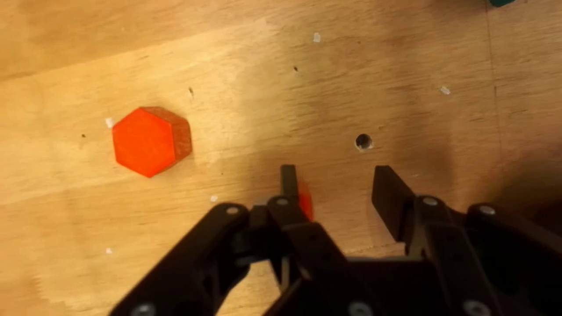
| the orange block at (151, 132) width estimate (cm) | 4.5 |
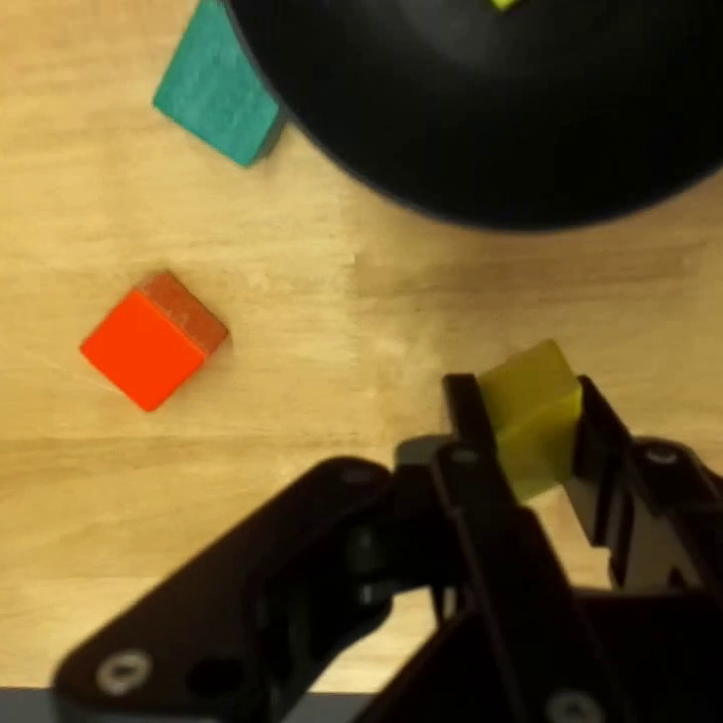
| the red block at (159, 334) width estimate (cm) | 4.4 |
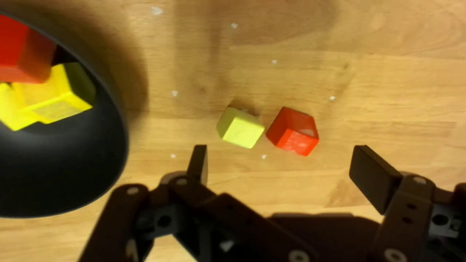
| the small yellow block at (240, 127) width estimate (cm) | 4.3 |
